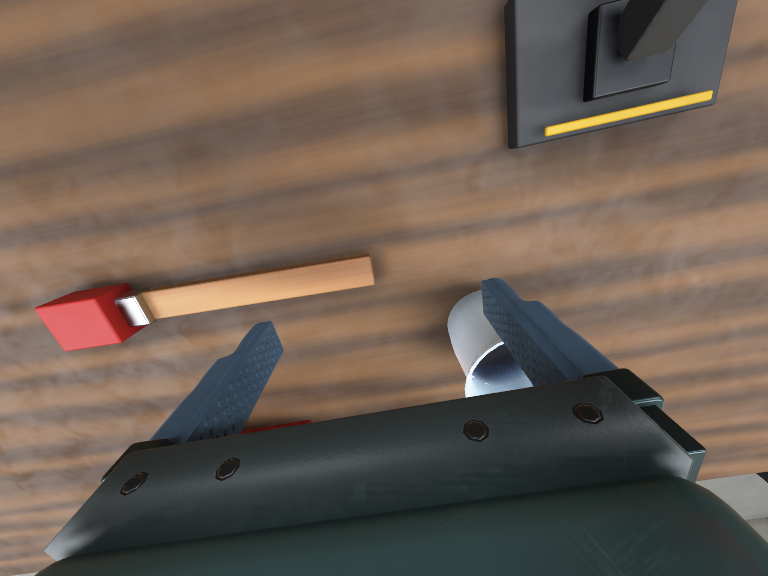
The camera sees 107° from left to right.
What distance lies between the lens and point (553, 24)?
183 millimetres

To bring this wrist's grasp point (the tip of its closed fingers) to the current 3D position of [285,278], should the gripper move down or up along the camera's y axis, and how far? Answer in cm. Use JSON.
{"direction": "up", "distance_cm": 2.4}

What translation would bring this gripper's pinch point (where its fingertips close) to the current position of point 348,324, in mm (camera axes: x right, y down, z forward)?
(-33, 22, 137)

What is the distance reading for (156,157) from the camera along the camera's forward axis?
0.742 ft

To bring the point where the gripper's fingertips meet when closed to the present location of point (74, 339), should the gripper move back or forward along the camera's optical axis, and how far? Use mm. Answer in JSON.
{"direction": "forward", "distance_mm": 97}

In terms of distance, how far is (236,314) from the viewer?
28.2cm

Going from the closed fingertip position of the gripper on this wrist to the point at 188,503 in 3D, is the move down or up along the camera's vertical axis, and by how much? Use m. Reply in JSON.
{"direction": "down", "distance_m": 0.025}

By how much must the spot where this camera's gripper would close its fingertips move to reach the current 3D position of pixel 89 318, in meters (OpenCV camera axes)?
(-0.247, 0.010, 0.090)

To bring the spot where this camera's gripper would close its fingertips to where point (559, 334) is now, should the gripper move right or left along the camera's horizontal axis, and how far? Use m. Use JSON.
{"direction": "right", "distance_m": 0.061}

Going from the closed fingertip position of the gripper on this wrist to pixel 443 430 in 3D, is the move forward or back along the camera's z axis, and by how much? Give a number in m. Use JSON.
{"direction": "back", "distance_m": 0.096}

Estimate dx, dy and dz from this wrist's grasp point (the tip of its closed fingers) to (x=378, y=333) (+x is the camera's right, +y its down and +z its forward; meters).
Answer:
(-0.002, 0.031, 0.141)

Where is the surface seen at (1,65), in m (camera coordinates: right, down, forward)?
(-0.272, -0.158, 0.202)

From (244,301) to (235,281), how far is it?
0.020 m

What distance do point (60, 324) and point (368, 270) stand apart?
26.8 centimetres

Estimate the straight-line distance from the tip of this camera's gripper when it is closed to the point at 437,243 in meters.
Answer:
0.130

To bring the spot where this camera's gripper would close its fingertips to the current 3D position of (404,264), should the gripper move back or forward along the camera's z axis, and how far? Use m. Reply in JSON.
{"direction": "forward", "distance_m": 0.112}

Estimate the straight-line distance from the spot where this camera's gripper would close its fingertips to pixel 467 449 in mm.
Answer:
103

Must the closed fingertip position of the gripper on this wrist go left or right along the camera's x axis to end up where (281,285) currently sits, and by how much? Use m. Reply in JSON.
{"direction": "left", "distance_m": 0.089}

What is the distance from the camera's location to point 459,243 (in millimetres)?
257
